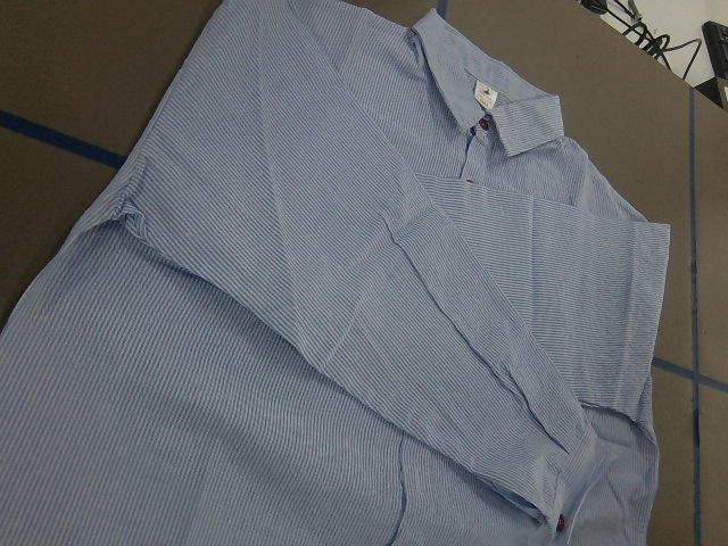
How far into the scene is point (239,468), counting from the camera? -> It's about 33.0 centimeters away.
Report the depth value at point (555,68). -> About 58.0 centimeters.
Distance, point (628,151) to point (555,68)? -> Looks like 13.2 centimeters.
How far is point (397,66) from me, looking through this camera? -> About 46.6 centimeters from the camera.
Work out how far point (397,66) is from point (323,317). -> roughly 24.0 centimeters
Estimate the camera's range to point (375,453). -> That's 37.5 centimeters.
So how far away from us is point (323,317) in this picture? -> Roughly 37.6 centimeters.
